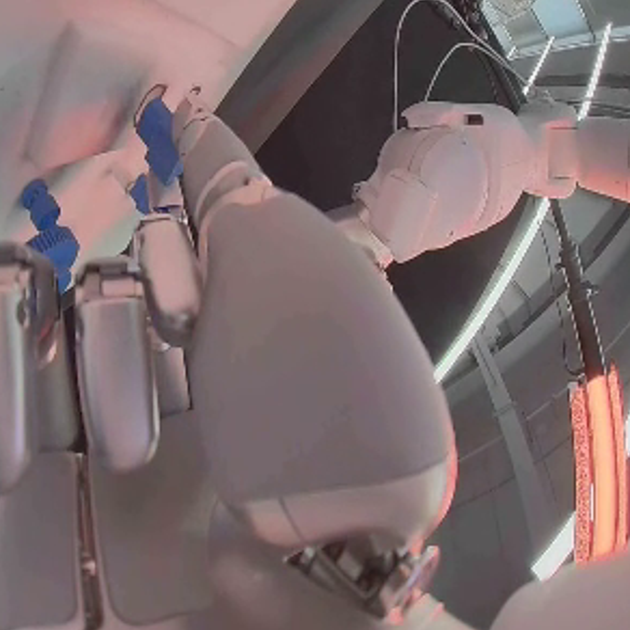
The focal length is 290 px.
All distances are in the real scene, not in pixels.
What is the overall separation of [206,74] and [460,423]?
3.11 meters

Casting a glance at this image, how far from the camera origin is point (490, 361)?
2552 mm

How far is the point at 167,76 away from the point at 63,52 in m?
0.06

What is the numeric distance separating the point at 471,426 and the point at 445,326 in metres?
1.79

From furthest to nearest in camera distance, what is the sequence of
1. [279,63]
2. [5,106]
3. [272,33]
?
[279,63]
[272,33]
[5,106]

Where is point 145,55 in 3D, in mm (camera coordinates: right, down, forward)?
(-65, -83, 82)

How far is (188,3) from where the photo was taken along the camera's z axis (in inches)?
3.00

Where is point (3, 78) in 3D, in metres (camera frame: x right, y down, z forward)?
(-0.085, -0.049, 0.036)

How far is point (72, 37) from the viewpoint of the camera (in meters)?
0.05

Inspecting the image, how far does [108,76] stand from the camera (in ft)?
0.24

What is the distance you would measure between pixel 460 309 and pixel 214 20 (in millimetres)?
1417

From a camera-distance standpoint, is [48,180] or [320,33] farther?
[320,33]

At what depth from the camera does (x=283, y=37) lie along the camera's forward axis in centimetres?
20.3

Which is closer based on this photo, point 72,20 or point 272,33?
point 72,20

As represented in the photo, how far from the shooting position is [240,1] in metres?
0.10

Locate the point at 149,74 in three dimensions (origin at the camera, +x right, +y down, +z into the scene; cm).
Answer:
(-7.0, -8.3, 9.3)

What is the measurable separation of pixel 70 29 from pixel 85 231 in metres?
0.15

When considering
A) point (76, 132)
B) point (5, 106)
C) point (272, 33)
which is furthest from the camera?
point (272, 33)

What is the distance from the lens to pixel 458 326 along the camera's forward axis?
133.9 cm

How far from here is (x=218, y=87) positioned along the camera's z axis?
170 mm

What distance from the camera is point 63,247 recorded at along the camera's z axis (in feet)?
0.40

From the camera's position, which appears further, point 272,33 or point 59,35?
point 272,33
